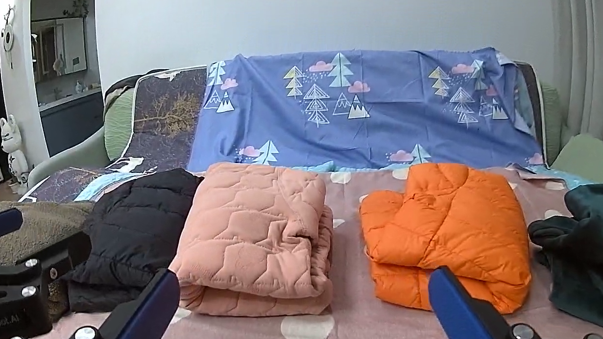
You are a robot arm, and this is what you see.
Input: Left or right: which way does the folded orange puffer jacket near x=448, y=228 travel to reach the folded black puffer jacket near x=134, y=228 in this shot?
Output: Left
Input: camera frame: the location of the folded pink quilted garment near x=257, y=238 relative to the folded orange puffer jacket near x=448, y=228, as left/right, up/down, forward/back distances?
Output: Left 24.6 cm, down 1.3 cm, forward 2.6 cm
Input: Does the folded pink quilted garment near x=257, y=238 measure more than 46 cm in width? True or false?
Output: False
